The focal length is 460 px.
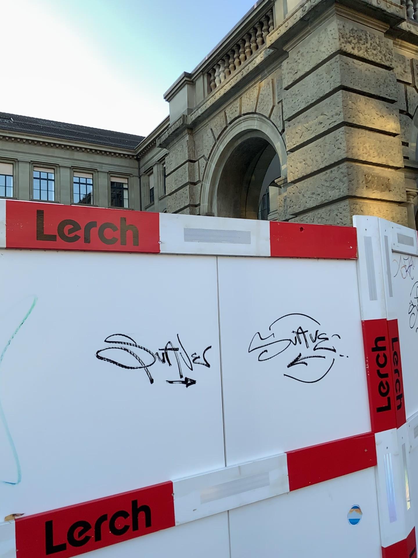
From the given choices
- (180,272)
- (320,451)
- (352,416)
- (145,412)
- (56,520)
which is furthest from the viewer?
(352,416)

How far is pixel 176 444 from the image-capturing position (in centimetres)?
165

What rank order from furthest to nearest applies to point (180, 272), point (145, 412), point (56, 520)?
point (180, 272), point (145, 412), point (56, 520)

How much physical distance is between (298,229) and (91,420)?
1132 mm

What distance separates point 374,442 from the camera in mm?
2098

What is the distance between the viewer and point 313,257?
2.04 meters

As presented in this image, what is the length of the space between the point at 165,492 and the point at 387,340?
48.4 inches

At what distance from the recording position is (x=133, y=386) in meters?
1.59

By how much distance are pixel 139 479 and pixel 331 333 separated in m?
1.02

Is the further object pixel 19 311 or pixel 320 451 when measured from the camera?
pixel 320 451

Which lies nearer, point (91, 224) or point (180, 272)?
point (91, 224)

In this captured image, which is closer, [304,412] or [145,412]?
[145,412]

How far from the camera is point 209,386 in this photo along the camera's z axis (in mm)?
1744

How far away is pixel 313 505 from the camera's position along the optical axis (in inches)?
75.2

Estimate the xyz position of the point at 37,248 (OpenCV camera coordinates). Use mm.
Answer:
(-545, -78, 1477)

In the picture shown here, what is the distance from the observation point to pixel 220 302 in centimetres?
180

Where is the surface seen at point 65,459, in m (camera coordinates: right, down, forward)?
(-0.45, 0.59, 1.46)

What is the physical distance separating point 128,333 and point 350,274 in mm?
1115

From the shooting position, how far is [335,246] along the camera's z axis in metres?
2.11

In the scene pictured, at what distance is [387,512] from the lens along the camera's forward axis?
2.10 meters

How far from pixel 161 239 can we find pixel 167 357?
1.40 feet

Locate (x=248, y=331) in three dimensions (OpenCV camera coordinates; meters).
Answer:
(0.16, 0.23, 1.85)

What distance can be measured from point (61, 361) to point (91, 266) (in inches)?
12.9
